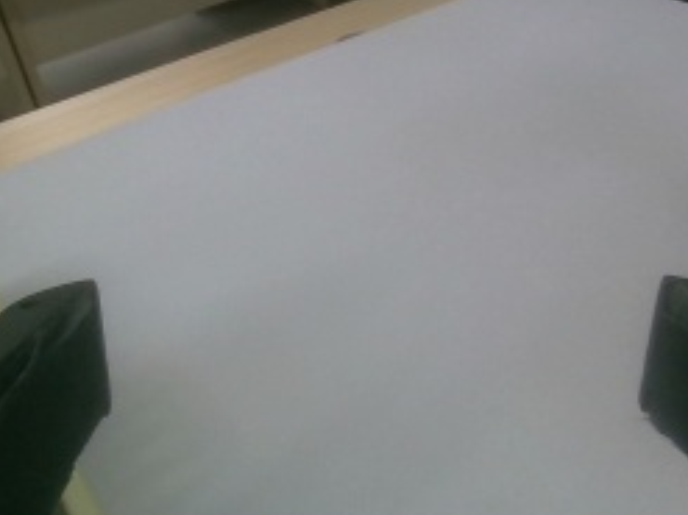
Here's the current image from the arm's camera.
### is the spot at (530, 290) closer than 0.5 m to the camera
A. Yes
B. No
A

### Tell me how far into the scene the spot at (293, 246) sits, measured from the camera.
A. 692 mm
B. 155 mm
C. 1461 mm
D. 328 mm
D

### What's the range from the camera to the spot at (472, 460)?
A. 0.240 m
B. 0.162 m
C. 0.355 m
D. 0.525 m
A

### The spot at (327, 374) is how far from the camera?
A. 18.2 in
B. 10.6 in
B

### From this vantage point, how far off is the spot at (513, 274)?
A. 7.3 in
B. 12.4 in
B

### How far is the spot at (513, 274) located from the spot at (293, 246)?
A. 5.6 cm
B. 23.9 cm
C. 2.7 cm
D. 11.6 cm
D

